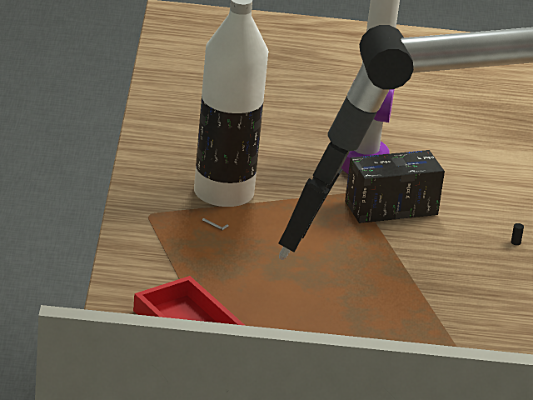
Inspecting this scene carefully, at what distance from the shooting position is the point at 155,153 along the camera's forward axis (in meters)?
3.396

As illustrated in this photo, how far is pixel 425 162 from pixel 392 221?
0.097 metres

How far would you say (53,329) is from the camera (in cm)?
250.3

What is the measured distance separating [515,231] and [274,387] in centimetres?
82.2

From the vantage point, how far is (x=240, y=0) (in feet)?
10.354

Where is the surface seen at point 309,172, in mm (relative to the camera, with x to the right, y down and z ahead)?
(63, -40, 3388)

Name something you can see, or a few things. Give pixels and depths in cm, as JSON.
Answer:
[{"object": "bottle", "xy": [231, 110], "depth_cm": 320.2}]

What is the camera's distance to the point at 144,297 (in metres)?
3.027

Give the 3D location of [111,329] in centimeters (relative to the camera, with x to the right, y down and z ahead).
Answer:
(-16.9, 14.1, 249.9)

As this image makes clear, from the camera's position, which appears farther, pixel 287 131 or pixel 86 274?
pixel 86 274

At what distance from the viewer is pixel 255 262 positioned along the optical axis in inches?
124.87

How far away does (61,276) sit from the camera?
4.390m

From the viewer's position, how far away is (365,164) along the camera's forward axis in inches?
128.83

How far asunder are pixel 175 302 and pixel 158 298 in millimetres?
26

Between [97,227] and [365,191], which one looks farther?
[97,227]

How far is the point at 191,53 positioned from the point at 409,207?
553 mm

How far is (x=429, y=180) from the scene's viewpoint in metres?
3.278

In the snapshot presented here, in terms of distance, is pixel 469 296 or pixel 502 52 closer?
pixel 502 52
